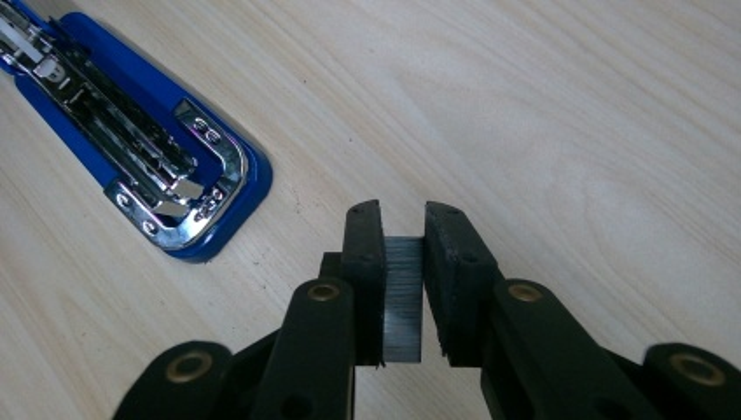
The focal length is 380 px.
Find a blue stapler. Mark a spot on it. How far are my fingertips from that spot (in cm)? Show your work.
Where the fingertips would meet: pixel (399, 232), depth ~ 11.2 cm
Blue stapler: pixel (184, 174), depth ~ 14.4 cm
Ahead = object depth - fingertip depth = 14.4 - 11.2 = 3.2 cm
Right of the fingertips ~ -7.9 cm
Down from the fingertips ~ -2.0 cm
Distance = sqrt(ahead**2 + right**2 + down**2) = sqrt(3.2**2 + (-7.9)**2 + (-2.0)**2) = 8.8 cm
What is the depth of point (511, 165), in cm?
15.0
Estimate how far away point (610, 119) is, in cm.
14.7
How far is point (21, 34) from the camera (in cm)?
15.6
